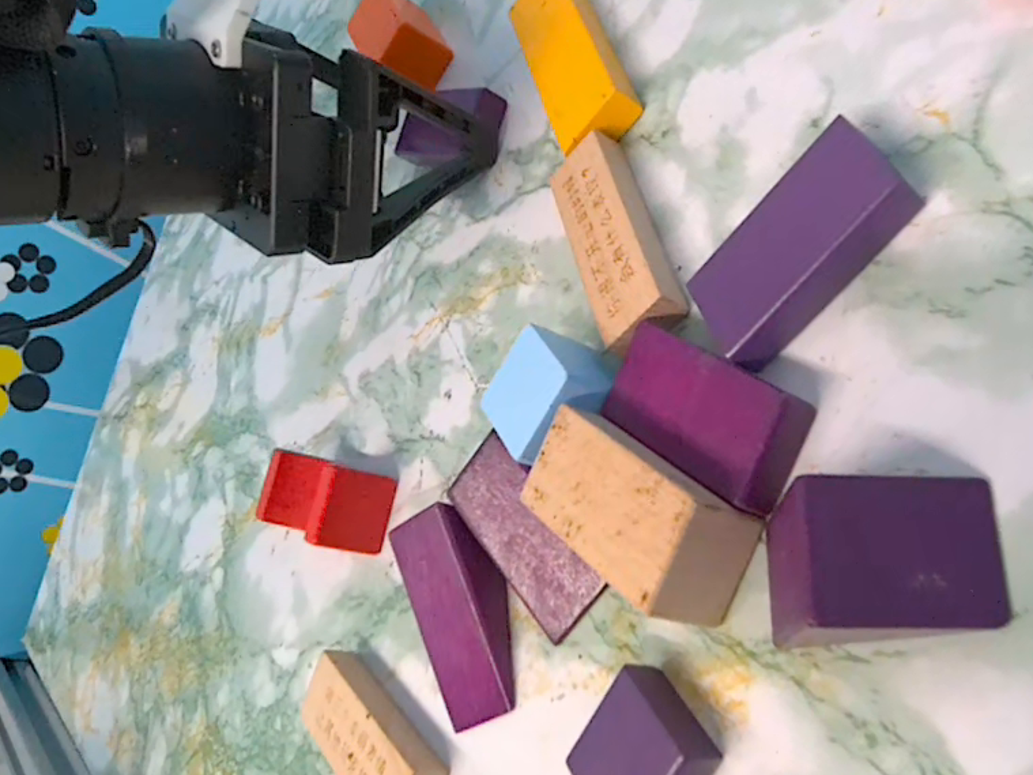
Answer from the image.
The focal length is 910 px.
If I drag the light-blue cube at (554, 373) straight away from the purple brick at (836, 209), which way does it move in the image, left or right?
[A] right
[B] left
B

A rangefinder aimed at the orange block at (391, 26) accidentally measured the light-blue cube at (554, 373) instead. Is the resulting reading for the orange block at (391, 26) too high or too low?
[A] too high
[B] too low
B

With a depth crop keeping only points farther than some threshold, which of the purple brick at (836, 209) or the orange block at (391, 26) could be kept while the other is removed?
[A] the orange block
[B] the purple brick
A

Which direction, left or right, must x grow across the image so that the yellow bar at (572, 60) gets a larger x than the purple brick at (836, 209)?
[A] left
[B] right
A

If this photo were flipped top-to-bottom, which side of the light-blue cube at (554, 373) would the orange block at (391, 26) be on: left or right?
[A] left
[B] right
A

To guide a person at the camera from the yellow bar at (572, 60) to the orange block at (391, 26), do I say go left or right?
[A] right
[B] left
B

